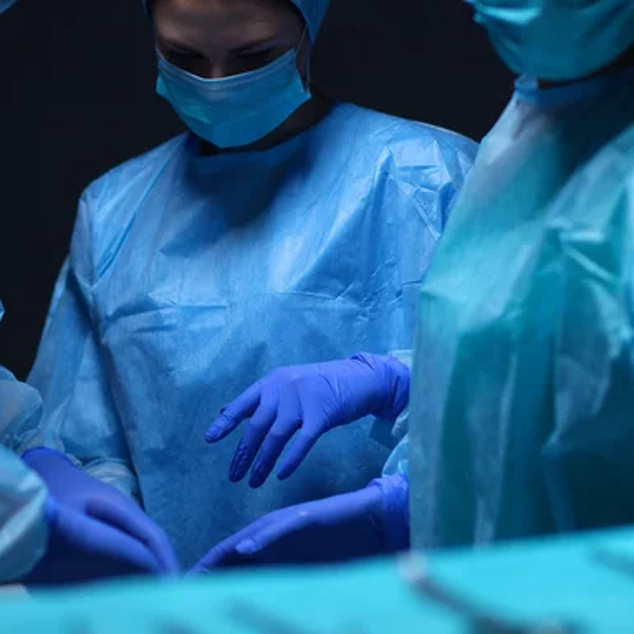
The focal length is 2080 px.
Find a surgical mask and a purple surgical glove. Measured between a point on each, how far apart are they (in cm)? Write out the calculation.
Surgical mask: at (235, 100), depth ≈ 206.5 cm
Purple surgical glove: at (321, 530), depth ≈ 197.6 cm
Gap in the image plane ≈ 42.7 cm
Depth gap = 206.5 - 197.6 = 8.9 cm
Distance = √(gap in the image plane² + depth gap²) = √(42.7² + 8.9²) = 43.6 cm
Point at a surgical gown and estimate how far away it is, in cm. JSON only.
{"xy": [237, 307], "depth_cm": 206.2}
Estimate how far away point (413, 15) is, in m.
2.604
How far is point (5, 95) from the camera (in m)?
2.736
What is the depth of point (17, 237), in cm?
276.0
